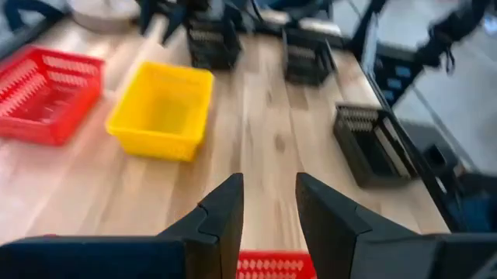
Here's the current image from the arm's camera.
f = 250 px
Straight-line distance, the black basket there at [218, 57] to the red basket at [50, 80]: 29.0 cm.
The yellow basket at [156, 123] is roughly 11.4 cm across.
